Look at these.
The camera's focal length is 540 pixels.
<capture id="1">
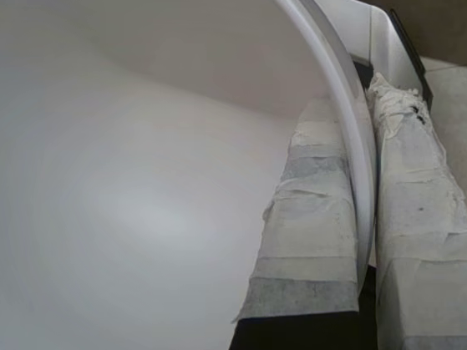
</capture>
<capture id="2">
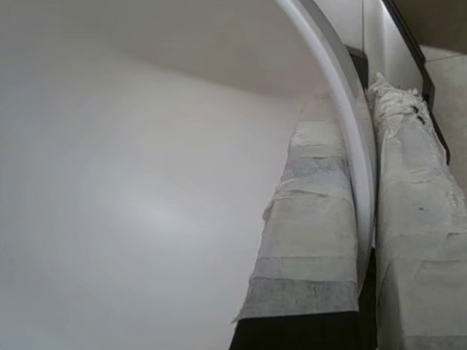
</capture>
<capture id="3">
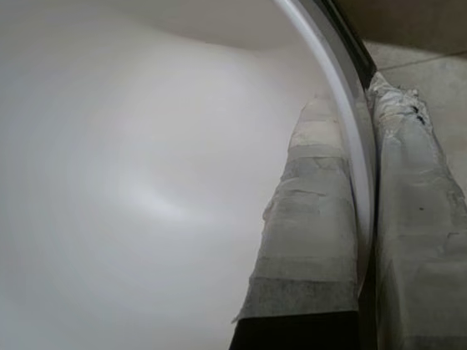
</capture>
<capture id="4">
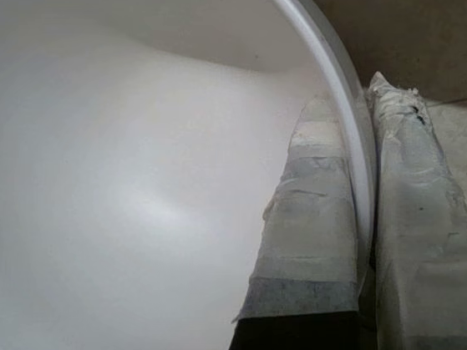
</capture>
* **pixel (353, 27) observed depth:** 68.7 cm
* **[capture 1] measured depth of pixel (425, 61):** 110.0 cm
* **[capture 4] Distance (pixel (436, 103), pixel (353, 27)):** 14.9 cm
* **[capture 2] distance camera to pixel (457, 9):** 96.5 cm
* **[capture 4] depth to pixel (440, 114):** 65.4 cm
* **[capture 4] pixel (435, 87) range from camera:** 65.6 cm
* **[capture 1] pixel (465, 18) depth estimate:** 104.3 cm
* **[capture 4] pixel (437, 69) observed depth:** 65.2 cm
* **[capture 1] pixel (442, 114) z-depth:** 111.2 cm
